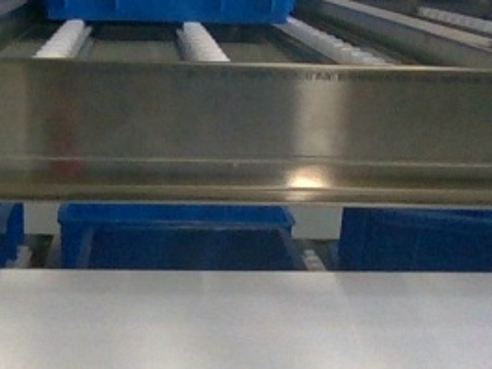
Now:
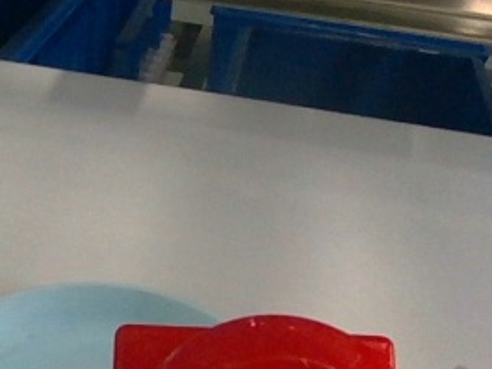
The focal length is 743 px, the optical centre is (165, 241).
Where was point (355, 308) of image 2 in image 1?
out of view
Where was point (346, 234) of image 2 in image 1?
[161, 351]
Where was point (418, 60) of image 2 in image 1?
[236, 234]
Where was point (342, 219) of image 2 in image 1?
[157, 341]
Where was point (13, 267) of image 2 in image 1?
out of view
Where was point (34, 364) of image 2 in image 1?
out of view
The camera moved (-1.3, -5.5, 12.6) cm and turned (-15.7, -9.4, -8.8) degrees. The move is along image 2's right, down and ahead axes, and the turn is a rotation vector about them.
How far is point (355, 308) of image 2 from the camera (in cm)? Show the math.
Same point in image 1: out of view, so can't triangulate
Depth ≈ 34.5 cm
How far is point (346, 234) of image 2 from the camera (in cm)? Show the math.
Same point in image 1: (161, 351)
Lens distortion: small
Without the rotation = (161, 351) rotated by (15.7, 9.4, 8.8) degrees = (283, 154)
Disparity in y = 154 - 234 = -80 px
Pixels from centre = 154 - 241 = -87 px
Depth = (focal length * move down - pixels from centre * move ahead) / disparity = (743 * (-5.5) - (-87) * 12.6) / (-80) = (-4086.5 - (-1096.2)) / (-80) = -2990.3 / (-80) = 37.4 cm
